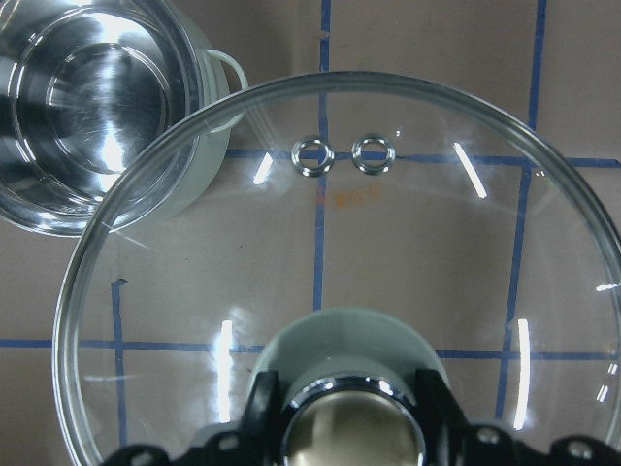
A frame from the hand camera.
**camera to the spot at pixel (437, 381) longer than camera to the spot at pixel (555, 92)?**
nope

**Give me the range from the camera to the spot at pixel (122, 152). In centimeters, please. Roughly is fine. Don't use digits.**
forty-seven centimetres

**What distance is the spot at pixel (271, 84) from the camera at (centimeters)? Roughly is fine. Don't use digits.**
nineteen centimetres

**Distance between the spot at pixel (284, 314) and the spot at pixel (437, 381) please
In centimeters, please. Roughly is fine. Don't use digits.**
forty-three centimetres

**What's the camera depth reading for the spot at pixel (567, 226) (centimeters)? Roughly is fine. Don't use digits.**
fifty-two centimetres

